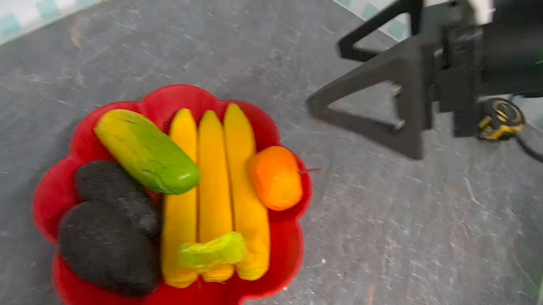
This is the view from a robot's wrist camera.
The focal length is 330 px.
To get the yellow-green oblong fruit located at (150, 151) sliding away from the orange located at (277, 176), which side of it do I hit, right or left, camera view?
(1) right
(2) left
1
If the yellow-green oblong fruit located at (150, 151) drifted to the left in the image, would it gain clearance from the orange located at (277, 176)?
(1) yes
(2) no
1
